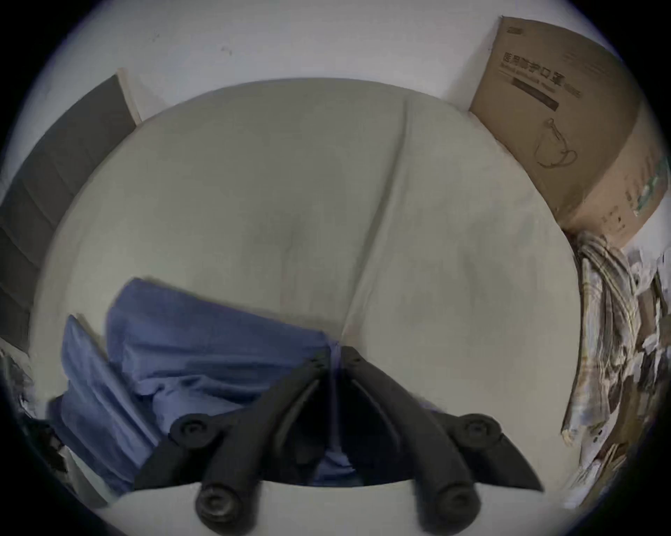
I'm wondering how far the spot at x=184, y=147 is from the spot at x=366, y=192. Measure in centimetres. Leave out the unit. -> 33.3
distance from camera to the spot at x=366, y=192, in centimetres? Leave out the unit. -> 18.9
Tell me which of the spot at x=315, y=383 and the spot at x=398, y=119 sits nearer to the lens. -> spot at x=315, y=383
Which one's further back, the spot at x=184, y=147 or the spot at x=371, y=319? -> spot at x=184, y=147
How far does the spot at x=216, y=272 lie from the point of view of this shot, in centimetres? Leave out the unit. -> 14.5
Tell me the distance from the camera to the spot at x=377, y=114. Measure in centimetres. Leave out the unit. -> 29.7
